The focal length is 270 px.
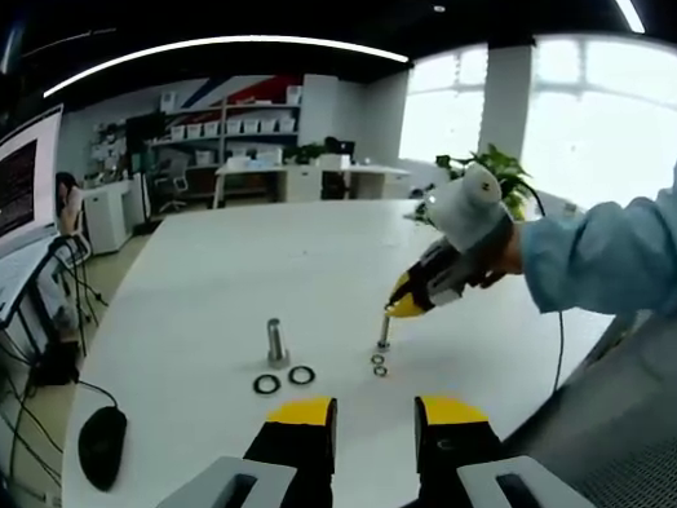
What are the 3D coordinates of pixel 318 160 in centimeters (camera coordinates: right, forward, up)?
(-27.6, 338.4, 119.7)

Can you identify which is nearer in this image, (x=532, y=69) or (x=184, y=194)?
(x=532, y=69)

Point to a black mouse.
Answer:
(102, 442)

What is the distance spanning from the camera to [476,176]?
0.215 meters

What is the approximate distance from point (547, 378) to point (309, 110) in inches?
232.98

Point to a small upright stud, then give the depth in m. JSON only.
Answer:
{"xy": [384, 336], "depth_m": 0.378}

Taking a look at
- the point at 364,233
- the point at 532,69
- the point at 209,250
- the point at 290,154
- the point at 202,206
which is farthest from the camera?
the point at 202,206

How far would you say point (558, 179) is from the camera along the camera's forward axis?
6.040ft

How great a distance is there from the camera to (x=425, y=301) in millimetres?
297

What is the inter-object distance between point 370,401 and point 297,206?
996 millimetres

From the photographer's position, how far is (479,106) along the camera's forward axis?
8.815 feet

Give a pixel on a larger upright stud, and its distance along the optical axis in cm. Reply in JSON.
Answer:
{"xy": [278, 341], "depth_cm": 33.1}

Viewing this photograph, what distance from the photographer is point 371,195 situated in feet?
12.437

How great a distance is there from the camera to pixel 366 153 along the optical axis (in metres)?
5.538

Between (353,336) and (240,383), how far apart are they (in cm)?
18.5

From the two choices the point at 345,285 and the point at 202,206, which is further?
the point at 202,206

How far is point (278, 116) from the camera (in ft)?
16.387

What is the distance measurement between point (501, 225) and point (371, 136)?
5.621 meters

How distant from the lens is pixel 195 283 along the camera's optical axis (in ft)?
1.752

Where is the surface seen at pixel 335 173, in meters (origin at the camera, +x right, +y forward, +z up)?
(-0.070, 4.313, 1.299)
